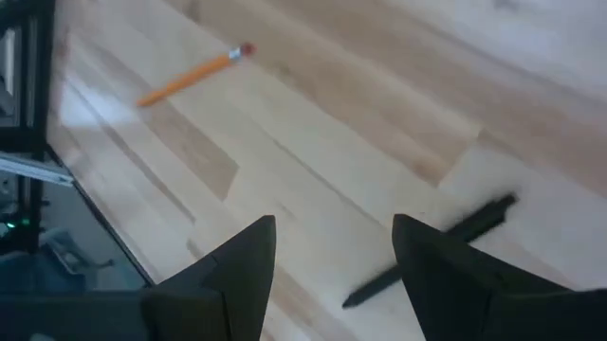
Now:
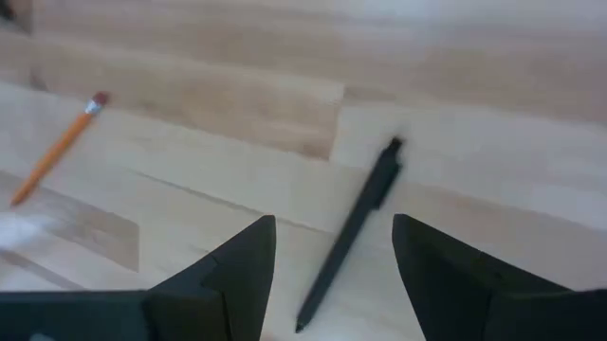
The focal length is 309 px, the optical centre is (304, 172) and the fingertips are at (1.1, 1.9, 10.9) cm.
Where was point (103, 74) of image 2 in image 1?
[255, 28]
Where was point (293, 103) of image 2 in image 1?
[423, 124]
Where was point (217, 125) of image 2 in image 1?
[342, 113]
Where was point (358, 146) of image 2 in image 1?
[469, 185]
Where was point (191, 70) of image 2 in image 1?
[337, 56]
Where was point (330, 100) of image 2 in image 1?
[462, 135]
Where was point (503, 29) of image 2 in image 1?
out of view
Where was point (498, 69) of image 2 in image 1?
out of view
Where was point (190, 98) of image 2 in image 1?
[326, 79]
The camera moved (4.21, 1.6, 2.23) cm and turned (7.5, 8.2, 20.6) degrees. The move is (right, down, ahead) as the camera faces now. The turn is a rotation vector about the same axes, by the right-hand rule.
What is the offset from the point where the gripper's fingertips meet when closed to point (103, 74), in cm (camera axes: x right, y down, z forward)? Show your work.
Match in image 1: (255, 28)
Lens distortion: small
Corrected for the turn = (255, 28) rotated by (-7.5, -8.2, -20.6) degrees = (172, 102)
Shift in x = 172 - 103 = 69 px
Pixels from centre = 172 - 304 = -132 px
Depth = (focal length * move right - pixels from centre * move ahead) / shift = (309 * 4.21 - (-132) * 2.23) / 69 = (1300.89 - (-294.36)) / 69 = 1595.25 / 69 = 23.1 cm
Right of the camera ~ -15.2 cm
Down from the camera ~ -7.4 cm
From the fingertips = (right, down, depth) - fingertips = (-15.2, -7.4, 23.1) - (1.1, 1.9, 10.9) = (-16.3, -9.3, 12.2) cm
Between the fingers? no
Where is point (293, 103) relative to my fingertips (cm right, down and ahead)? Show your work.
Match in image 1: (423, 124)
Lens distortion: small
Corrected for the turn = (423, 124) rotated by (-7.5, -8.2, -20.6) degrees = (358, 136)
Shift in x = 358 - 293 = 65 px
Pixels from centre = 358 - 304 = 54 px
Depth = (focal length * move right - pixels from centre * move ahead) / shift = (309 * 4.21 - 54 * 2.23) / 65 = (1300.89 - 120.42) / 65 = 1180.47 / 65 = 18.2 cm
Right of the camera = (x - centre x) * depth / focal length = (293 - 304) * 18.2 / 309 = -0.6 cm
Down from the camera = (y - centre y) * depth / focal length = (103 - 172) * 18.2 / 309 = -4.1 cm
From the fingertips = (right, down, depth) - fingertips = (-0.6, -4.1, 18.2) - (1.1, 1.9, 10.9) = (-1.7, -6.0, 7.3) cm
Between the fingers? no
